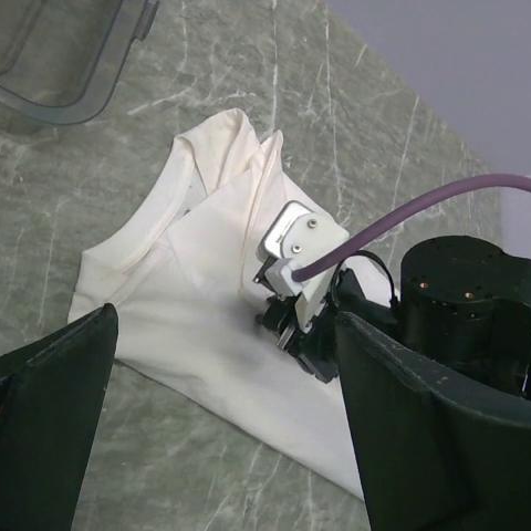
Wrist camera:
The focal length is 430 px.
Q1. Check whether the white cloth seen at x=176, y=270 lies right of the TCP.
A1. no

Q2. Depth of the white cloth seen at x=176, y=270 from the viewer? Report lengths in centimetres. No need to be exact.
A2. 38

